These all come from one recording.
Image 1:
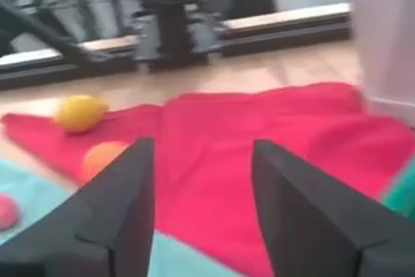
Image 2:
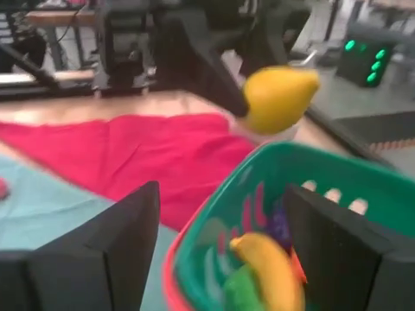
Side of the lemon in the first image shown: left.
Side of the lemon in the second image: right.
